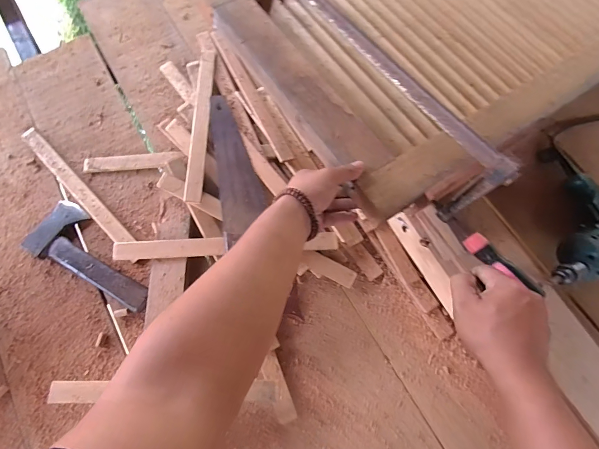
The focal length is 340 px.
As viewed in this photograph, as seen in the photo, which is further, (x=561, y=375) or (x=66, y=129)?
(x=66, y=129)

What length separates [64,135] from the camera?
26.44 inches

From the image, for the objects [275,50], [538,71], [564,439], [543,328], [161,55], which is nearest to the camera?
[564,439]

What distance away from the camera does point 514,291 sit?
365 millimetres

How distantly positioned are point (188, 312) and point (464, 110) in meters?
0.492

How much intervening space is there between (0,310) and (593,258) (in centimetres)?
99.7

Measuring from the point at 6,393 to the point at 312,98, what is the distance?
2.256 ft

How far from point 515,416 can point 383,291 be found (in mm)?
306

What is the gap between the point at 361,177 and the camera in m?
0.448

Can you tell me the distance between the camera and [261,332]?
0.910ft

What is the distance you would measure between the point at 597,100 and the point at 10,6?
5.033ft

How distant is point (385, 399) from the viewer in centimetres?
57.1

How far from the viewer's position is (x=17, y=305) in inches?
21.82

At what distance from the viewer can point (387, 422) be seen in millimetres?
562

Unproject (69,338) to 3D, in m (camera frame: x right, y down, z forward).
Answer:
(-0.408, 0.202, 0.551)

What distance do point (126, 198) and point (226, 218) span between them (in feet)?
0.743

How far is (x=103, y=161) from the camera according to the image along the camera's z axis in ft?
2.118

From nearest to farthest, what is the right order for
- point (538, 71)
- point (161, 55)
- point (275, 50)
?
point (275, 50) < point (538, 71) < point (161, 55)

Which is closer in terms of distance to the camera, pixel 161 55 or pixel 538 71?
pixel 538 71

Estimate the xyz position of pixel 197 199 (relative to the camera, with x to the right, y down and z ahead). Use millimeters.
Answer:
(-184, -45, 584)

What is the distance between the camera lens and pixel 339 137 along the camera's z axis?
0.476m

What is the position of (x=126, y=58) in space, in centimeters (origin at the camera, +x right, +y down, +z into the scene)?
(-40.4, -38.6, 74.2)
